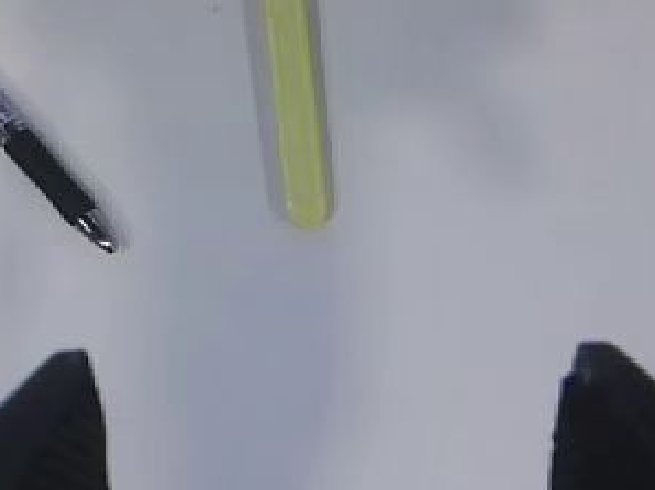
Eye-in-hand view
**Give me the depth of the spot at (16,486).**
approx. 9.1 cm

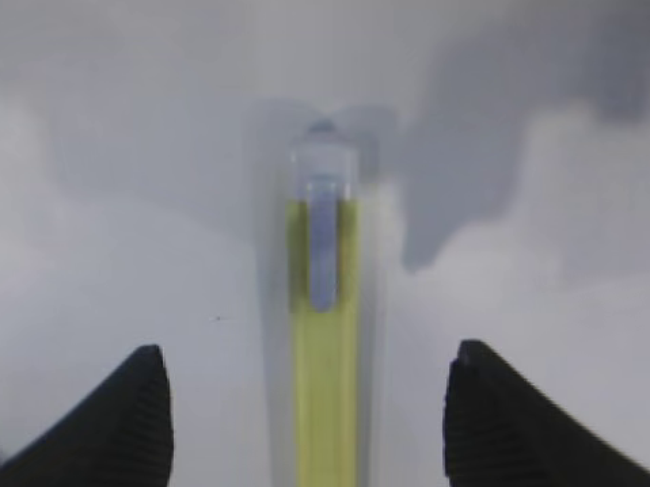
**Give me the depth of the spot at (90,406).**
approx. 9.4 cm

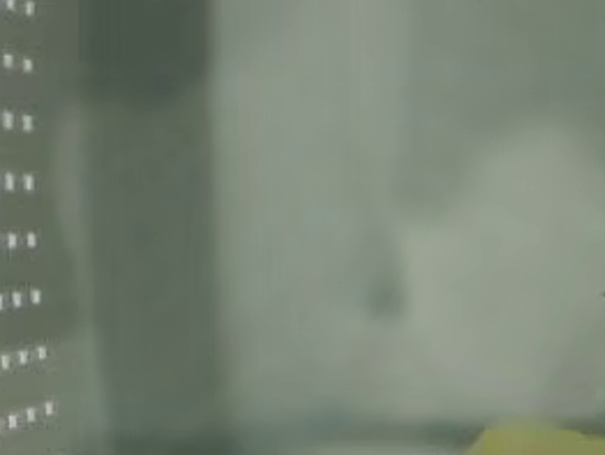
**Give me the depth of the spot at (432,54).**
approx. 21.8 cm

